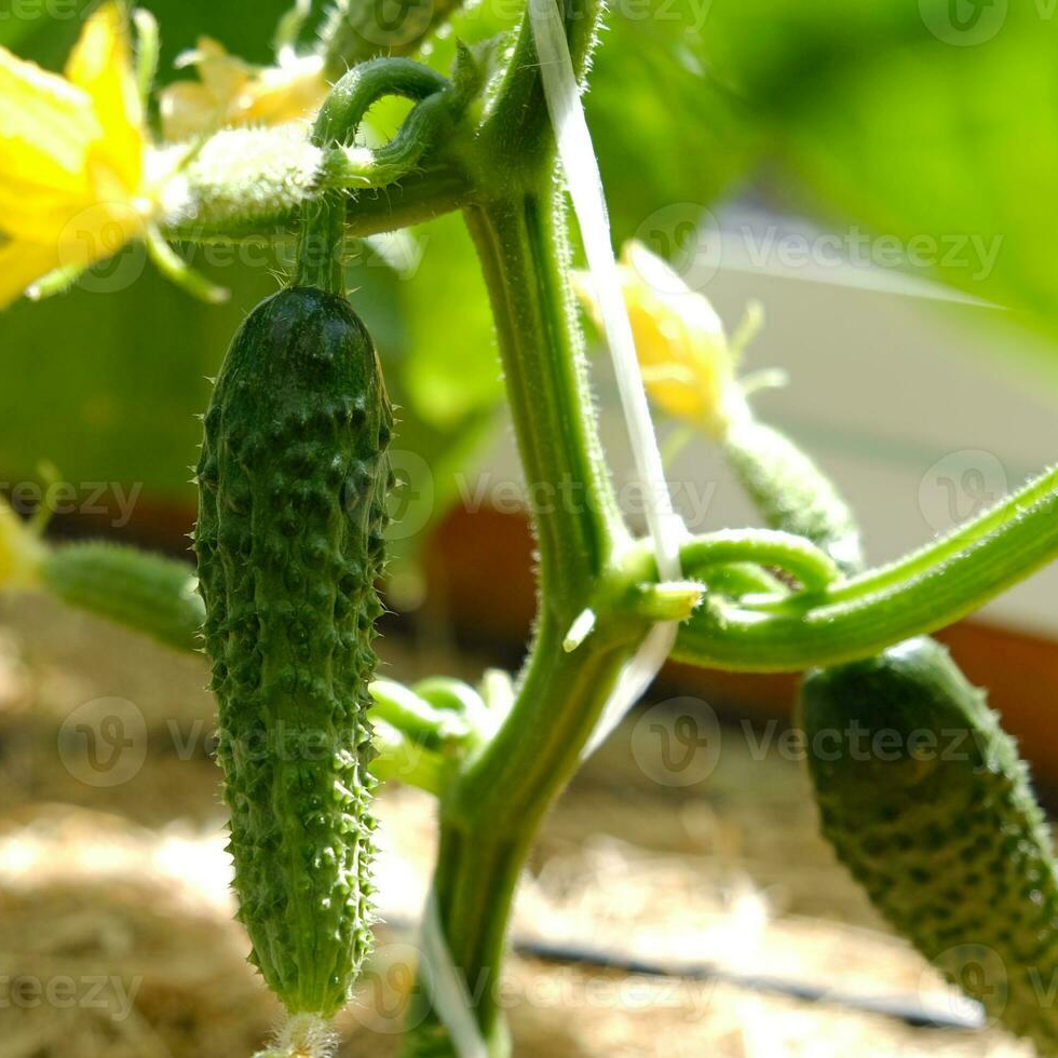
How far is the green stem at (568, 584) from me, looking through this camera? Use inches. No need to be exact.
12 inches
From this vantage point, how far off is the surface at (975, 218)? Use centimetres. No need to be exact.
19 centimetres
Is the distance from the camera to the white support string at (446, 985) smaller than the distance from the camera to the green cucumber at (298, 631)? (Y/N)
N
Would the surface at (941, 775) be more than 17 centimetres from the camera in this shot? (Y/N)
Y
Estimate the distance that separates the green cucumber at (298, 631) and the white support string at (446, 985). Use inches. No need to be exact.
3 inches
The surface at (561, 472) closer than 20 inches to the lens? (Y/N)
Y
